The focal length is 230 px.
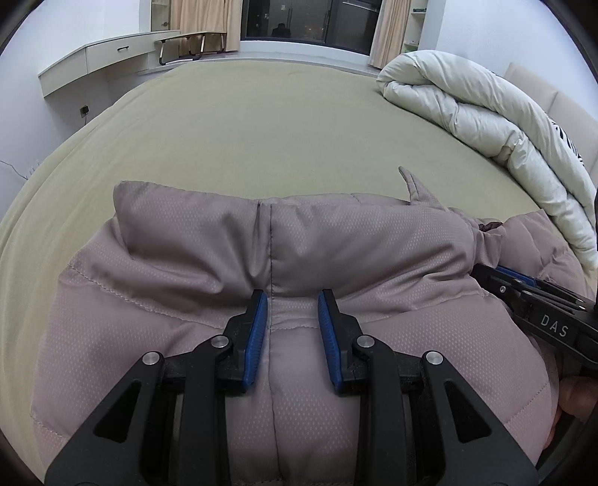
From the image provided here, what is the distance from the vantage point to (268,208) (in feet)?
0.390

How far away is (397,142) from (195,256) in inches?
13.18

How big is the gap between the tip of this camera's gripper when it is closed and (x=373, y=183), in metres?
0.159

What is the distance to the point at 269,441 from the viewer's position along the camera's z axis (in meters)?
0.060

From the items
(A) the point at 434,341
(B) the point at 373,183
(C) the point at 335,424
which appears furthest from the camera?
(B) the point at 373,183

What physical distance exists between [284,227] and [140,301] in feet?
0.286

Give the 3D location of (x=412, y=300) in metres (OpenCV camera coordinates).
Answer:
(0.063, 0.028, 0.110)

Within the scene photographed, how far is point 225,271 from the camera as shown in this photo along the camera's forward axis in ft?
0.361

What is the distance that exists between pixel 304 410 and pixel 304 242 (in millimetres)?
75

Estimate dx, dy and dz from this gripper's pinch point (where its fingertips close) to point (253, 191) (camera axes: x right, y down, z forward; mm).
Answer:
(-33, -80, 56)

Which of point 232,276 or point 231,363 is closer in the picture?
point 231,363

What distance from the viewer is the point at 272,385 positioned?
0.078 m

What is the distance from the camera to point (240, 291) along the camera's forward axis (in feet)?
0.369

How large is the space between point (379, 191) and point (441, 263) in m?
0.121

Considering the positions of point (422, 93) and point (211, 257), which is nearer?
point (211, 257)

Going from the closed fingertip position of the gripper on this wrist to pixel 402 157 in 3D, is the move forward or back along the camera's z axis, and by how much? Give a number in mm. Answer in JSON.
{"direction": "forward", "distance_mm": 145}

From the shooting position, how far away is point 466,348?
7.9 cm

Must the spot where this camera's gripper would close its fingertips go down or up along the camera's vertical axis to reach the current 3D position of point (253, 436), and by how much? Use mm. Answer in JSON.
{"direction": "down", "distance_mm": 31}

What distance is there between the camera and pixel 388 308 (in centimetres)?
11.2

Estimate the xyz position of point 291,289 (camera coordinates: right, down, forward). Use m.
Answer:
(-0.001, 0.022, 0.118)

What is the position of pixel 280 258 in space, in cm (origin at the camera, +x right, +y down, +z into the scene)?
(-0.6, 0.5, 11.4)

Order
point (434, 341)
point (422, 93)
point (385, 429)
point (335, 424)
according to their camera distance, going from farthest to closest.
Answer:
point (422, 93) → point (434, 341) → point (335, 424) → point (385, 429)

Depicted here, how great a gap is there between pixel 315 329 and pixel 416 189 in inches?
4.63

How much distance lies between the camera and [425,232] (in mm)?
111

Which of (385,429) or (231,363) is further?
(231,363)

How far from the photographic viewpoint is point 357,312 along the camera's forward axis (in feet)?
0.383
